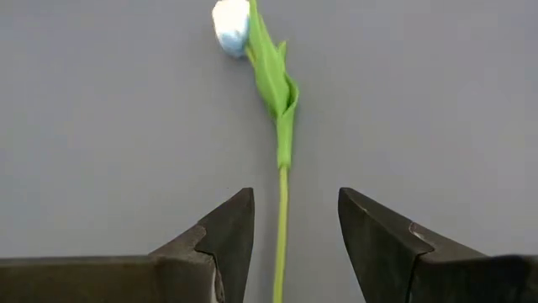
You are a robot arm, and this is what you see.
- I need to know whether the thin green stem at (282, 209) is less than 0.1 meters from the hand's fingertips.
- Yes.
